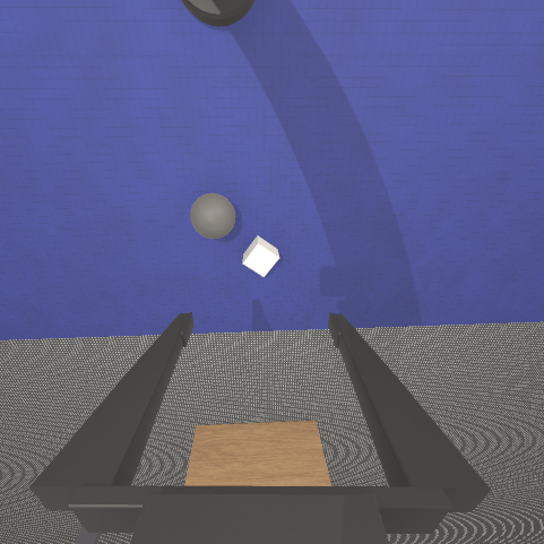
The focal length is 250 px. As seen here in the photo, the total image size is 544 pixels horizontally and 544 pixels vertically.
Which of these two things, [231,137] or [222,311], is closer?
[231,137]

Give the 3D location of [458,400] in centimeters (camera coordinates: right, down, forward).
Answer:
(118.4, 82.5, 165.3)

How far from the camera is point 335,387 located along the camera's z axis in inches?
59.64

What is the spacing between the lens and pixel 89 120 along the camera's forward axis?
0.965ft

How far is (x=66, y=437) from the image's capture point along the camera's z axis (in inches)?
60.99

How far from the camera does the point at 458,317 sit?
1.541ft

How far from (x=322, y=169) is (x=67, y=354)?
1559 millimetres

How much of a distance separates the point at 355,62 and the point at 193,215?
24.8cm

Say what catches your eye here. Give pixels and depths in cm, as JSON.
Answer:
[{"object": "cube", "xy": [260, 256], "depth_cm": 34.7}, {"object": "ball", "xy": [213, 216], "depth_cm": 29.9}]

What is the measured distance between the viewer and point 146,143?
1.014ft

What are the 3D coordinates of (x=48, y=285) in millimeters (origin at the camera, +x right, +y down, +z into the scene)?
(-348, 22, 380)

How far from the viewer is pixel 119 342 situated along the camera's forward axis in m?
1.250

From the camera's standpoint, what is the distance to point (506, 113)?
0.330 metres

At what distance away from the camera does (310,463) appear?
1.409 m

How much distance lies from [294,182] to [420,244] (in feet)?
0.713

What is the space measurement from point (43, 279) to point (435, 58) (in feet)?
1.943
